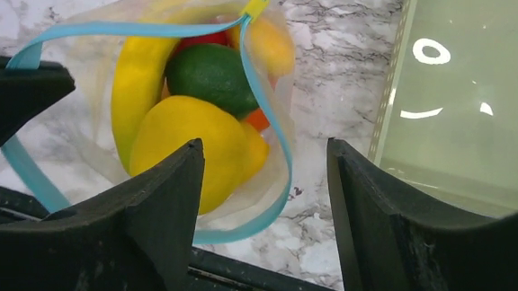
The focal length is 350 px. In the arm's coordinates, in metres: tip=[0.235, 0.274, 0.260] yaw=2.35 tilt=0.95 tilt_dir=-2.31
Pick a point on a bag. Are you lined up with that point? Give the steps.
Bag: at (165, 14)
Spot straight below the gripper: (295, 137)
Error right in the image ≈ -0.080 m
Error up in the image ≈ 0.089 m
Image right, in the arm's axes = (cos(yaw), sin(yaw)) = (cos(2.35), sin(2.35)) = (-0.703, 0.711)
Image up, in the arm's axes = (-sin(yaw), cos(yaw)) = (-0.711, -0.703)
Move = error right × image right + error up × image up = -0.080 × (-0.703, 0.711) + 0.089 × (-0.711, -0.703) = (-0.007, -0.119) m
Target = tip + move = (0.235, 0.274) + (-0.007, -0.119) = (0.228, 0.155) m
Length of the move = √((-0.007)² + (-0.119)²) = 0.119 m
Lined up (within 0.02 m)? 0.119 ≥ 0.02, so no
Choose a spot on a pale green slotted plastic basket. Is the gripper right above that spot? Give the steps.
Pale green slotted plastic basket: at (468, 129)
Spot straight below the gripper: (295, 137)
Error right in the image ≈ 0.186 m
Error up in the image ≈ 0.005 m
Image right, in the arm's axes = (cos(yaw), sin(yaw)) = (cos(2.35), sin(2.35)) = (-0.703, 0.711)
Image up, in the arm's axes = (-sin(yaw), cos(yaw)) = (-0.711, -0.703)
Move = error right × image right + error up × image up = 0.186 × (-0.703, 0.711) + 0.005 × (-0.711, -0.703) = (-0.134, 0.129) m
Target = tip + move = (0.235, 0.274) + (-0.134, 0.129) = (0.101, 0.403) m
Length of the move = √((-0.134)² + 0.129²) = 0.186 m
Lined up (within 0.02 m)? 0.186 ≥ 0.02, so no
